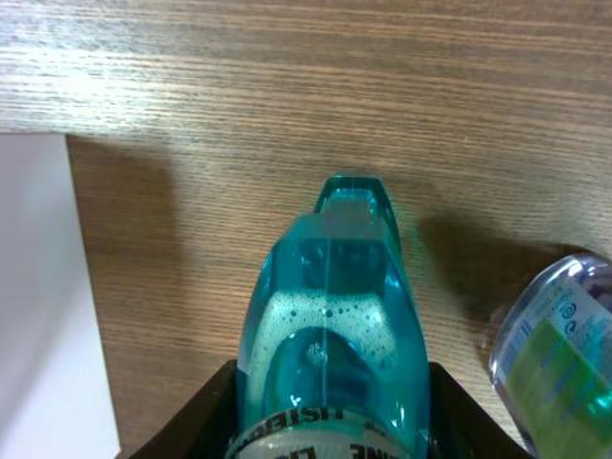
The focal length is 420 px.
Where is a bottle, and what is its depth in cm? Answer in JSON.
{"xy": [333, 358], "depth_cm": 7.0}
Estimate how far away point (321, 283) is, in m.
0.073
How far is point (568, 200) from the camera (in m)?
0.194
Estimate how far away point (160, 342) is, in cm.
22.8
